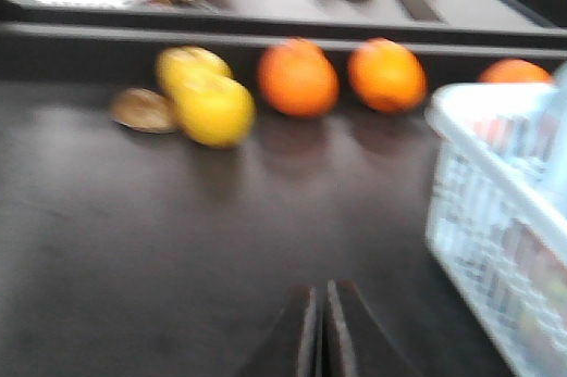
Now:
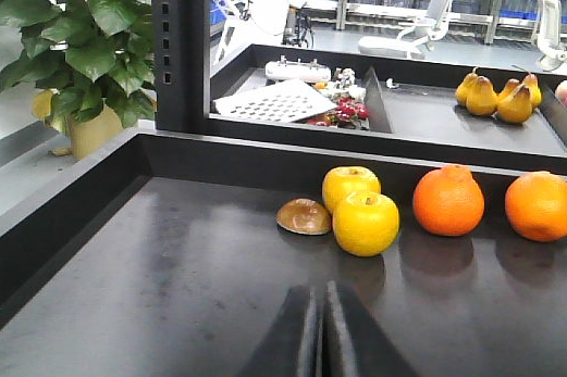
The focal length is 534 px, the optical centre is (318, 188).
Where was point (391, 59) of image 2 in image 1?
out of view
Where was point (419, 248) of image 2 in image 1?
[275, 131]
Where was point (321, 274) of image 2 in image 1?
[174, 170]
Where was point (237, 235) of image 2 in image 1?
[72, 138]
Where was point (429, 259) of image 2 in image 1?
[285, 141]
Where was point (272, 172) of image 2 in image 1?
[104, 64]
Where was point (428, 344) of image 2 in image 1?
[289, 224]
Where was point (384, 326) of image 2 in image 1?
[245, 213]
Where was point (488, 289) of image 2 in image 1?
[343, 163]
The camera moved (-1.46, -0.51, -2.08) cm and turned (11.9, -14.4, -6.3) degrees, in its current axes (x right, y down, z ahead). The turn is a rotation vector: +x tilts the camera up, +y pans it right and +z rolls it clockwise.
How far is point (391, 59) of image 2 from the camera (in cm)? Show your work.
Match in image 1: out of view, so can't triangulate
Depth by eye ≈ 155.4 cm
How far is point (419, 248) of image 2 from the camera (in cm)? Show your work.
Match in image 1: (275, 131)
Lens distortion: small
With the camera's turn undone = (275, 131) rotated by (-11.9, 14.4, 6.3) degrees = (411, 246)
Shift in x = 411 - 419 = -8 px, too small to triangulate
Depth by eye ≈ 71.2 cm
